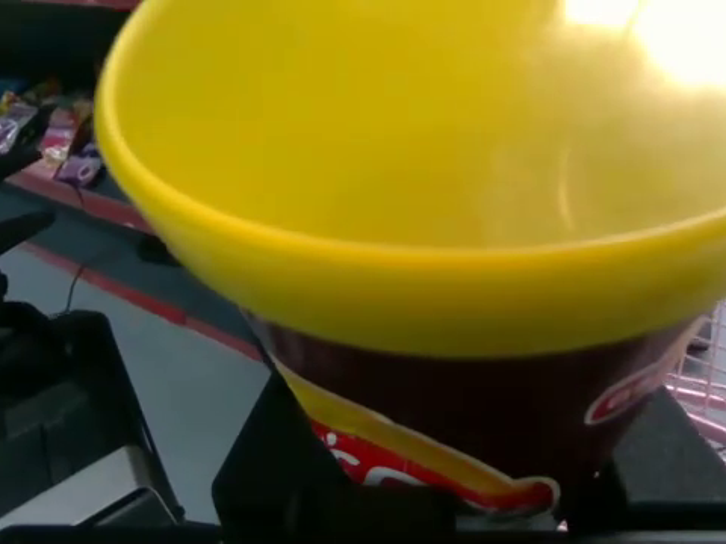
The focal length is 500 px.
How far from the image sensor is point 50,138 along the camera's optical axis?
108.3cm

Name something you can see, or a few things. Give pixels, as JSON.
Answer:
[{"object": "yellow lid", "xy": [484, 151]}]

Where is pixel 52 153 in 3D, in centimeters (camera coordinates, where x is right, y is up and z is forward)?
(-62.7, 24.1, 106.4)

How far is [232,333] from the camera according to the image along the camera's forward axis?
1.209 m

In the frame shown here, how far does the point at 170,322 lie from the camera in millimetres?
1338

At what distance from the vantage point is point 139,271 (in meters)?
1.390

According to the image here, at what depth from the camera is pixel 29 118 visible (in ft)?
3.864

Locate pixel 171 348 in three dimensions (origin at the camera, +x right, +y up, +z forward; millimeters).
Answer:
(-477, -193, 1295)

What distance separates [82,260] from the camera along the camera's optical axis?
1.494 meters

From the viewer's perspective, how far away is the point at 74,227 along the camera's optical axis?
1.585 metres

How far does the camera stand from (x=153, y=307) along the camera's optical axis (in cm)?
135.0

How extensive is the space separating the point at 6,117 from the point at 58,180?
0.361 m
